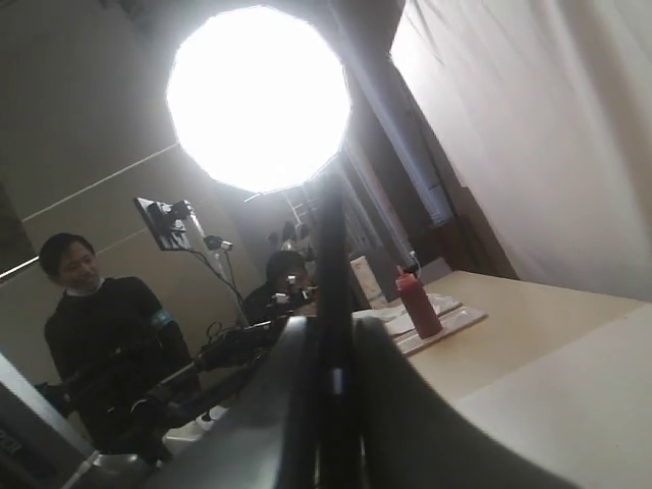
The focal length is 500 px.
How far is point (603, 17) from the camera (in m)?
0.818
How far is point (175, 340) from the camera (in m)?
1.972
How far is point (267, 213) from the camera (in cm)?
438.1
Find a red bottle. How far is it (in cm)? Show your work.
Location: (413, 294)
Opposite edges: (401, 272), (432, 334)
Size in the image = √((432 - 401)² + (334 - 272)²) = 69 px
True size ≈ 18.1 cm
Distance = focal length × true size / size in the image = 500 × 18.1 / 69 = 131.2 cm
